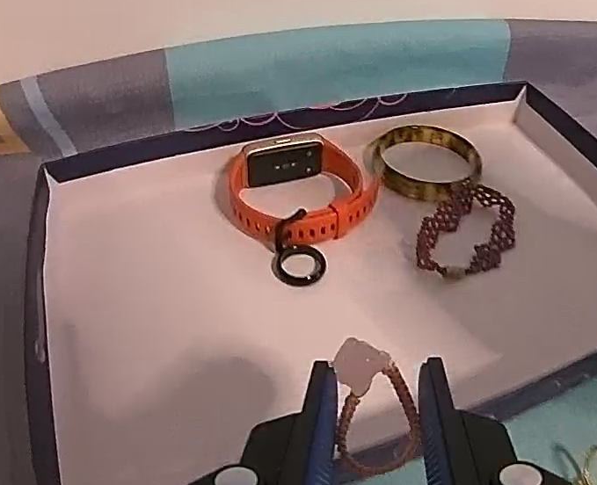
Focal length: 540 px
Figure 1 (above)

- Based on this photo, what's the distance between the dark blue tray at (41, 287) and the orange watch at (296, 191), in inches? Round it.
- 5 inches
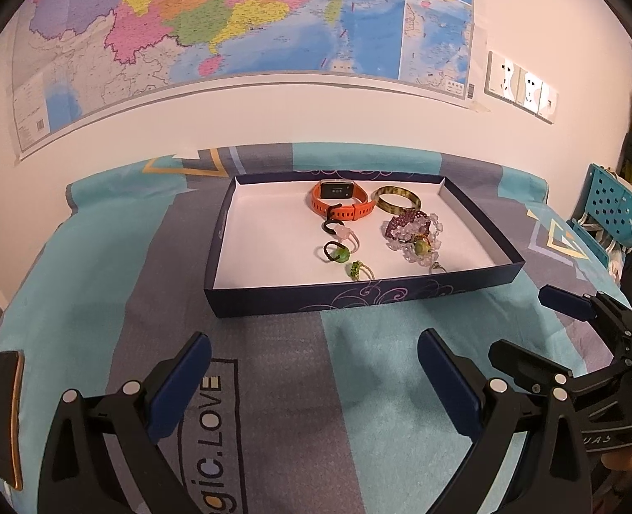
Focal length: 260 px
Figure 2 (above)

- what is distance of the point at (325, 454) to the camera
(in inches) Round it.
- 4 inches
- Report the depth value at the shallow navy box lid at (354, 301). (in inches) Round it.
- 7 inches
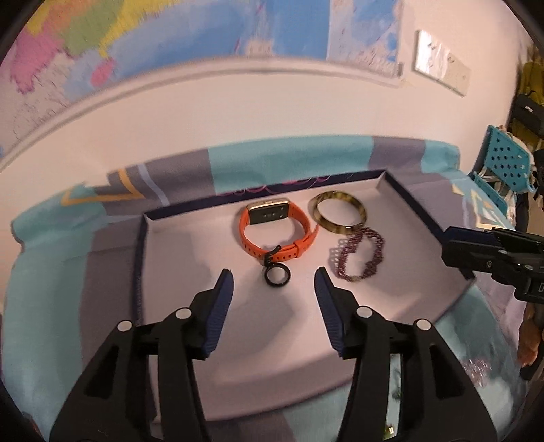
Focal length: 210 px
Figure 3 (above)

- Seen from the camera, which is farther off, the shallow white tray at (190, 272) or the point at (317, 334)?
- the shallow white tray at (190, 272)
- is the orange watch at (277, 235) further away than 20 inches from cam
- no
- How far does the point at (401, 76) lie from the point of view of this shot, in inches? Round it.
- 9 inches
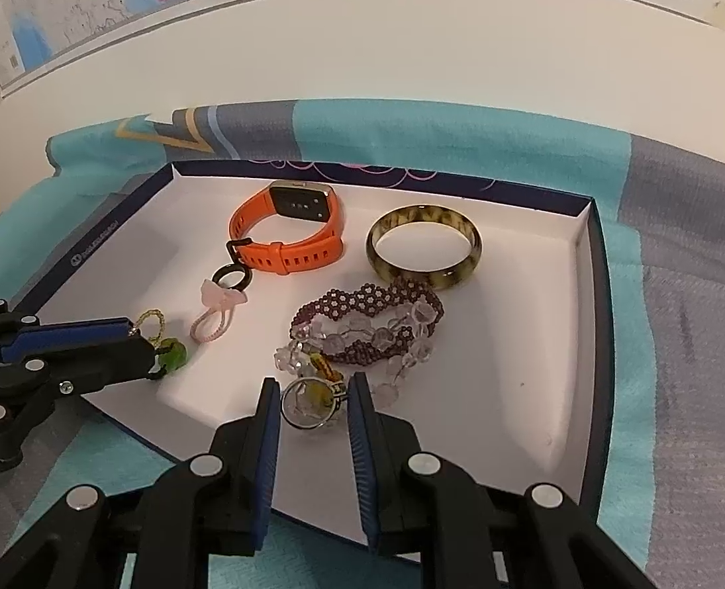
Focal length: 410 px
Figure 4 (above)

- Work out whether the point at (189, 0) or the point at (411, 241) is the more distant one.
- the point at (189, 0)
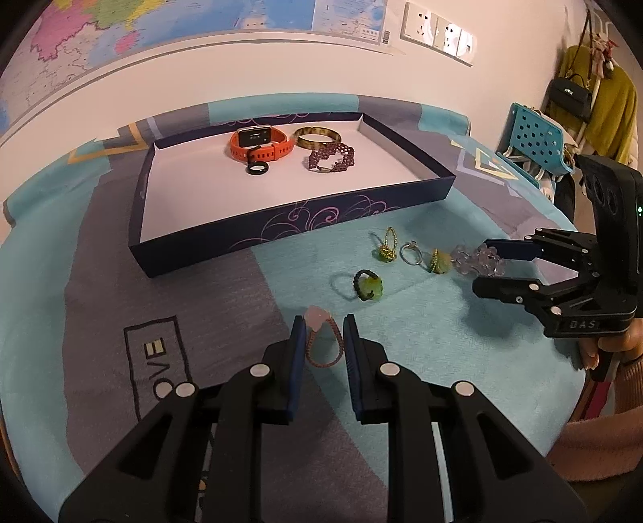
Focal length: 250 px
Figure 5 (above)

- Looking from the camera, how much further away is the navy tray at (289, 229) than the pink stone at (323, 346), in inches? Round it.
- 2 inches
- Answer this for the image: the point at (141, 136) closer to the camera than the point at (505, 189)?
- yes
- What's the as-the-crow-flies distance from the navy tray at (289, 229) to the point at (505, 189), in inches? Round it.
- 14 inches
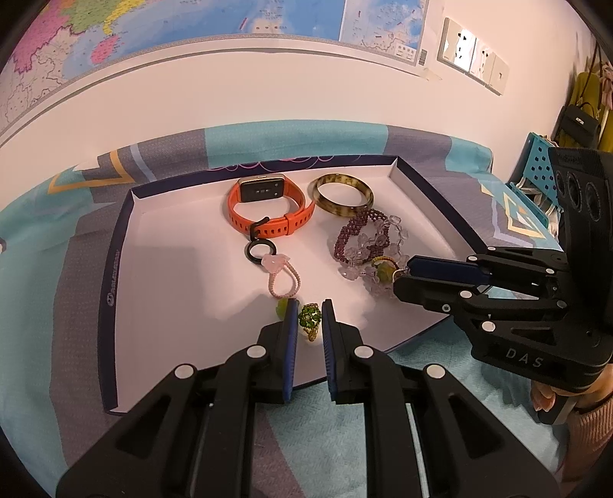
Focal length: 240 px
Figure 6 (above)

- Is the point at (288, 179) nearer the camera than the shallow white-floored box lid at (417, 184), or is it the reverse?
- the point at (288, 179)
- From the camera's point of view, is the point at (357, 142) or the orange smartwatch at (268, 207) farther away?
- the point at (357, 142)
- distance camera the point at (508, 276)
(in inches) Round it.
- 5 inches
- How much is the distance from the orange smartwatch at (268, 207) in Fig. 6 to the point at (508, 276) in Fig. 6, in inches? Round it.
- 8 inches
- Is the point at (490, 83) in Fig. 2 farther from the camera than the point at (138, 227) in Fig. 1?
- yes
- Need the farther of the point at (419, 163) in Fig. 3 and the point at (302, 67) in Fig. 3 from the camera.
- the point at (419, 163) in Fig. 3
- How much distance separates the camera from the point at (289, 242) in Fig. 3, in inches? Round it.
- 8 inches
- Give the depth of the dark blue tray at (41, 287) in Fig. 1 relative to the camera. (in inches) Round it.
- 8 inches
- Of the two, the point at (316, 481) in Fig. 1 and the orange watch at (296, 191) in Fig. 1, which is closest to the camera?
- the point at (316, 481) in Fig. 1
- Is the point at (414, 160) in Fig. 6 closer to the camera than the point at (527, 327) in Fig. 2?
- no
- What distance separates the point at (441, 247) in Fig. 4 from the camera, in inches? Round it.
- 9 inches
